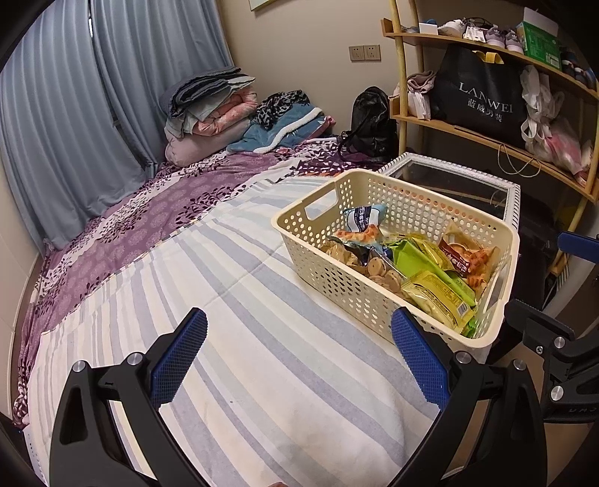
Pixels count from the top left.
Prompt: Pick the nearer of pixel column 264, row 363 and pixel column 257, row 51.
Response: Pixel column 264, row 363 is in front.

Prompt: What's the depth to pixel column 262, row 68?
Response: Roughly 123.9 cm from the viewpoint.

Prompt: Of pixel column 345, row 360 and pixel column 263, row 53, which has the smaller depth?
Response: Pixel column 345, row 360, I think.

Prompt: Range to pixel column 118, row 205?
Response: Somewhere near 107.0 cm.

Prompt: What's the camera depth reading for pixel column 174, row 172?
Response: Roughly 120.2 cm.

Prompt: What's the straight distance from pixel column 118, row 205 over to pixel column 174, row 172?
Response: Roughly 41.5 cm.

